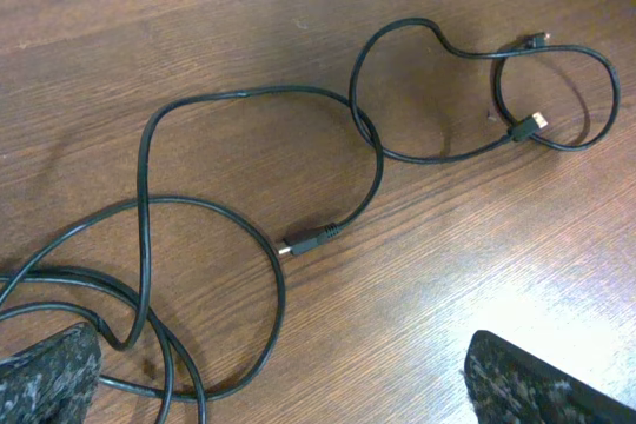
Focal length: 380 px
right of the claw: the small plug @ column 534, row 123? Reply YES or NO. YES.
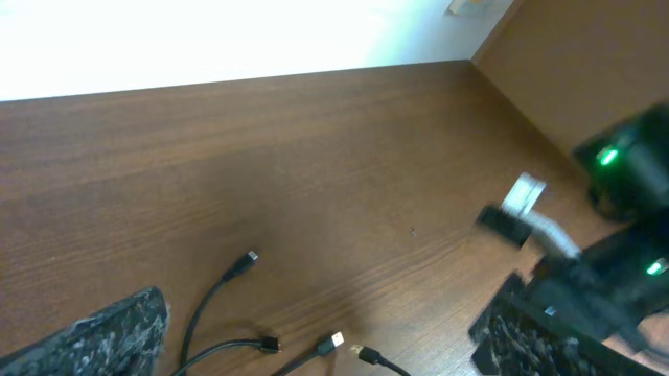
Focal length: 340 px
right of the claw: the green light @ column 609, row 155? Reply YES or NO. YES.
